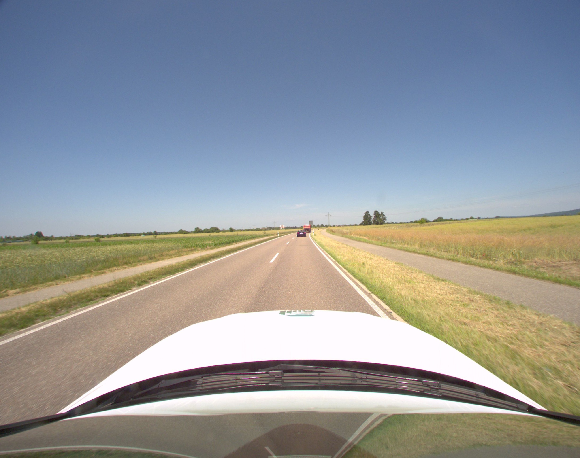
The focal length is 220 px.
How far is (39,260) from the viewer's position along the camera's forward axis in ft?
35.1

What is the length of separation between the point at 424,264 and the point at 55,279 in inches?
683

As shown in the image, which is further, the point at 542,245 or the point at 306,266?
the point at 542,245

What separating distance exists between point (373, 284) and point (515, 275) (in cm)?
595

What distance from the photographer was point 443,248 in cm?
1417

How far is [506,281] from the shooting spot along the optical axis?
6771 mm

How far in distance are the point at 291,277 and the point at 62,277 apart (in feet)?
38.6

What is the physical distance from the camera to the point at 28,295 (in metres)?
7.83

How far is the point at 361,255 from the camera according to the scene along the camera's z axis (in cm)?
1226

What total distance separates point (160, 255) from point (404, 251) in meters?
19.7

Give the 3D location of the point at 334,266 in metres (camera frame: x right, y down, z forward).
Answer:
(1.62, 1.54, 8.67)

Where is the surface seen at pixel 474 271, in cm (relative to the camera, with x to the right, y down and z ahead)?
(704, 167, 848)

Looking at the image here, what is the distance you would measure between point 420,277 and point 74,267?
16.5 metres

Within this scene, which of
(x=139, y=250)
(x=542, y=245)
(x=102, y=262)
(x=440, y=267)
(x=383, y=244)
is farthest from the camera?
(x=383, y=244)

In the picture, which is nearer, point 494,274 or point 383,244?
point 494,274

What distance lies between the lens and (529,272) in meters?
7.42

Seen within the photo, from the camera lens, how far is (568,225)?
70.2ft

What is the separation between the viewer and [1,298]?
7528 mm

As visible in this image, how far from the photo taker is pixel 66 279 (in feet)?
33.4

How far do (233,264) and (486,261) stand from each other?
37.5 feet

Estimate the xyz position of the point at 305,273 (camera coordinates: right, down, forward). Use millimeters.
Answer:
(393, 1542, 7408)

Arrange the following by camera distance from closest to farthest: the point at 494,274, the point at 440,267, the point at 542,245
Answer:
the point at 494,274 → the point at 440,267 → the point at 542,245

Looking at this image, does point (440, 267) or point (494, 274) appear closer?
point (494, 274)
